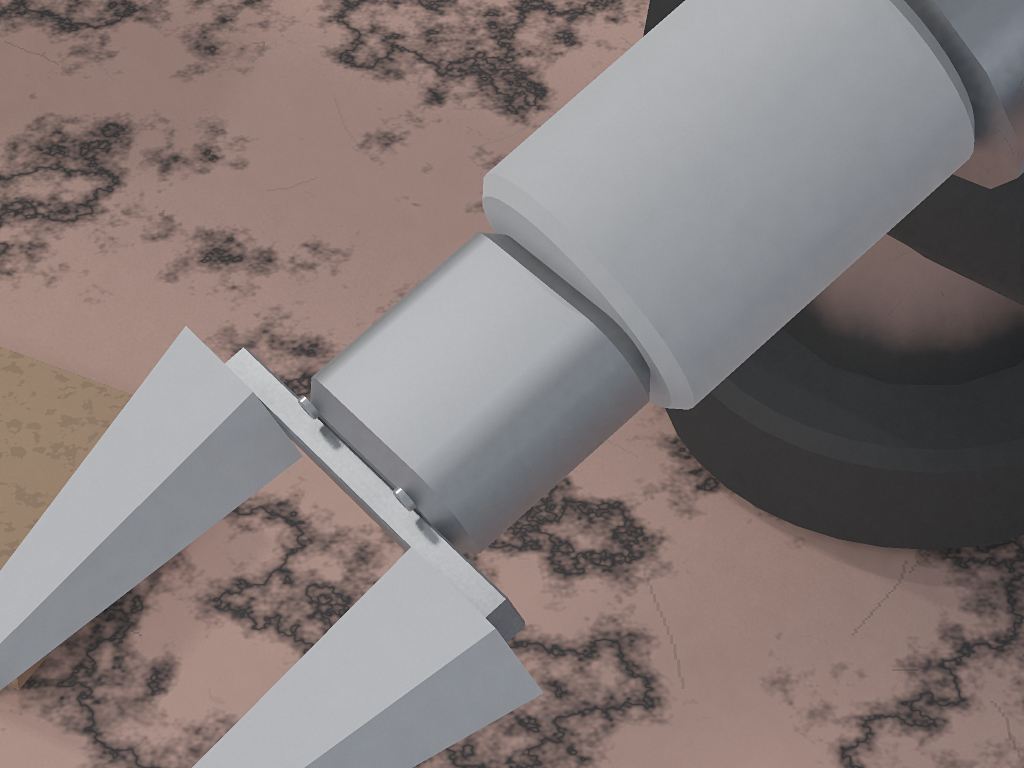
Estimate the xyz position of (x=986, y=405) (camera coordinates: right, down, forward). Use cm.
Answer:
(11.9, 0.5, 72.6)

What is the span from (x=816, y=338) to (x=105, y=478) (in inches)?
9.49

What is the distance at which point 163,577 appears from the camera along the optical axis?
730 mm

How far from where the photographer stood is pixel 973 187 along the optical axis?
655mm

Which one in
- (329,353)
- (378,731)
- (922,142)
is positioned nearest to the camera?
(378,731)

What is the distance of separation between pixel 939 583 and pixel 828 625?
0.106 feet

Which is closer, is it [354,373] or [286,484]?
[354,373]

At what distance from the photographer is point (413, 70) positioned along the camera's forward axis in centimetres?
88.9

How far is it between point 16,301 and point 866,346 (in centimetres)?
24.2

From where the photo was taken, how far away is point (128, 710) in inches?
27.47

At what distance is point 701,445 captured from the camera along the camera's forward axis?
29.54 inches

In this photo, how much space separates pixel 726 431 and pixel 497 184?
216mm

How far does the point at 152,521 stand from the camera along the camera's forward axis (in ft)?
1.805

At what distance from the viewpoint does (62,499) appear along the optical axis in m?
0.557

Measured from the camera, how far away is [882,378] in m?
0.732

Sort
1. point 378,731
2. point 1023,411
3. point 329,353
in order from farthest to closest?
point 329,353 > point 1023,411 > point 378,731

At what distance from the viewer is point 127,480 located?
551mm

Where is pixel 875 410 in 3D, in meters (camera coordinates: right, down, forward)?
(0.091, 0.007, 0.724)

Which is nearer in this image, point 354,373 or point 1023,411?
point 354,373

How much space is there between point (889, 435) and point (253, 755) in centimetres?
26.2

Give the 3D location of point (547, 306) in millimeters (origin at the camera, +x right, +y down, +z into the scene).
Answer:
(6, -14, 530)

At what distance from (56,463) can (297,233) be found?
0.447 feet
